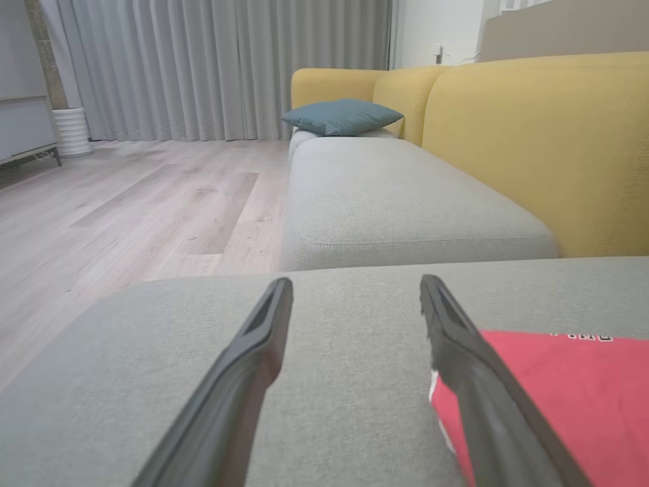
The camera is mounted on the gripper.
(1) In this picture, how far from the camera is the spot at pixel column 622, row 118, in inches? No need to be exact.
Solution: 21 in
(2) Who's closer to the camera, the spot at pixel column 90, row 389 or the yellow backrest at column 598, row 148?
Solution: The spot at pixel column 90, row 389
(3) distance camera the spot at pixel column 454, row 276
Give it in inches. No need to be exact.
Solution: 16 in
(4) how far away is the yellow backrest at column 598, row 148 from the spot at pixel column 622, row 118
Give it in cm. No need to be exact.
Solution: 6 cm
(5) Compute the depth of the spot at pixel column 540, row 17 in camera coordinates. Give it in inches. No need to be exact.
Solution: 46 in
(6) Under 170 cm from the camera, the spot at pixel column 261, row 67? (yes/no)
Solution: No
